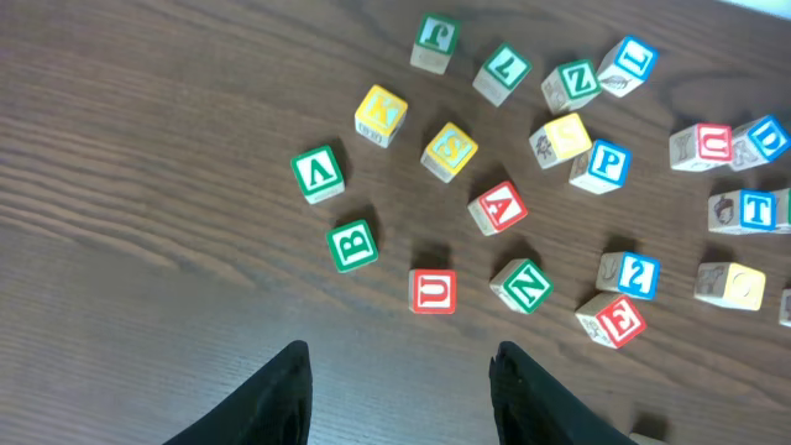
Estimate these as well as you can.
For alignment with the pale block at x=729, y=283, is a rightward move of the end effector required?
Yes.
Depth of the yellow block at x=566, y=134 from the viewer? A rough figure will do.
31 centimeters.
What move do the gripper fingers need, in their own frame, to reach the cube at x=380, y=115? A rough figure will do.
Left 1 centimeter, up 1 centimeter and forward 23 centimeters.
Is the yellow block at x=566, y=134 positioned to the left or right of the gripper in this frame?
Right.
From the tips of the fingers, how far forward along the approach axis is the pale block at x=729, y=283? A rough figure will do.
18 centimeters.
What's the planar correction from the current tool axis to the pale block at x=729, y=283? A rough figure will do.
Aligning the claw with the pale block at x=729, y=283 in the end effector's frame takes 25 centimeters right and 10 centimeters down.
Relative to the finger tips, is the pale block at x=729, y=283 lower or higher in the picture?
The pale block at x=729, y=283 is higher in the picture.
